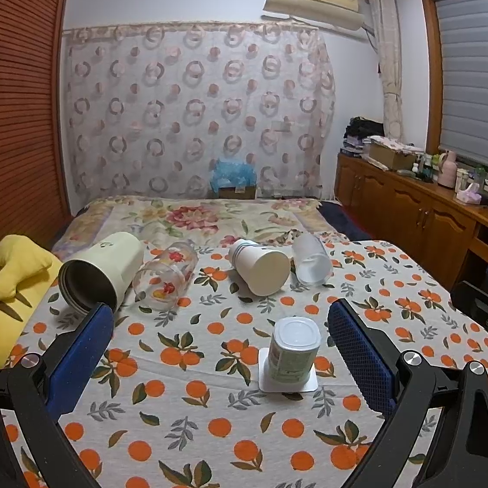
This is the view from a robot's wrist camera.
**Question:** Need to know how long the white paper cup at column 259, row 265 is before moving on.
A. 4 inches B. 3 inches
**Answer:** A. 4 inches

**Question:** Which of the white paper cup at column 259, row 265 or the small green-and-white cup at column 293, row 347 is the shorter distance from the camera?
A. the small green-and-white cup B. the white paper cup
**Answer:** A. the small green-and-white cup

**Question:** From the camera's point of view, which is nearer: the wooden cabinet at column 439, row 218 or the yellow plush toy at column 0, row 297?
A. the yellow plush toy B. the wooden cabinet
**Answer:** A. the yellow plush toy

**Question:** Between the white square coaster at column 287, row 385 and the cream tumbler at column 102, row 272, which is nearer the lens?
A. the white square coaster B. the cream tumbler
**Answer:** A. the white square coaster

